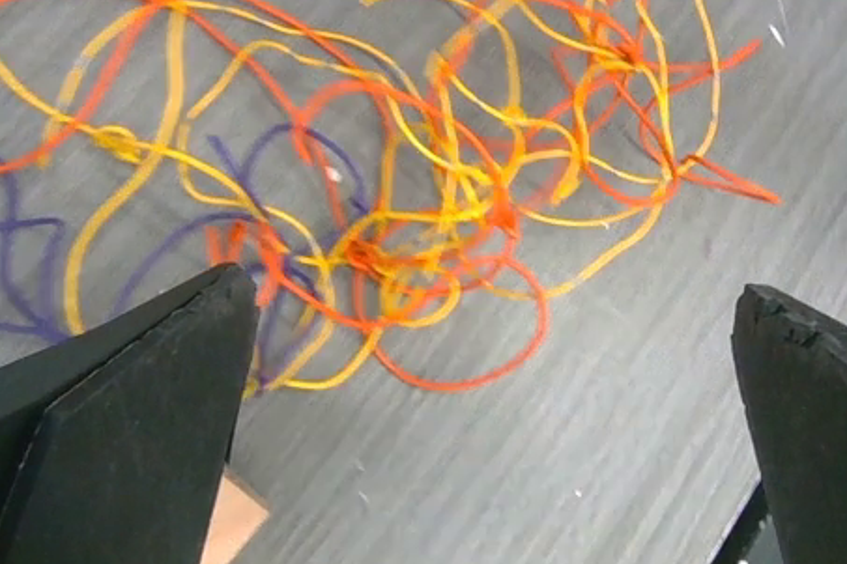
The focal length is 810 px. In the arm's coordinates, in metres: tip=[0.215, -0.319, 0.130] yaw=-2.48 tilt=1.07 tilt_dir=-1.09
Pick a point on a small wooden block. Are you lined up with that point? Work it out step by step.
Small wooden block: pixel (242, 512)
Spot straight below the gripper: (382, 313)
Offset right in the picture ≈ -0.040 m
Offset up in the picture ≈ -0.056 m
Picture right, in the arm's axes = (cos(yaw), sin(yaw)) = (cos(-2.48), sin(-2.48)) = (-0.789, -0.614)
Picture up, in the arm's axes = (-sin(yaw), cos(yaw)) = (0.614, -0.789)
Move = offset right * picture right + offset up * picture up = -0.040 * (-0.789, -0.614) + (-0.056) * (0.614, -0.789) = (-0.003, 0.069) m
Target = tip + move = (0.215, -0.319) + (-0.003, 0.069) = (0.212, -0.250) m
Distance to move = sqrt((-0.003)^2 + 0.069^2) = 0.069 m
Lined up (within 0.02 m)? 0.069 >= 0.02, so no
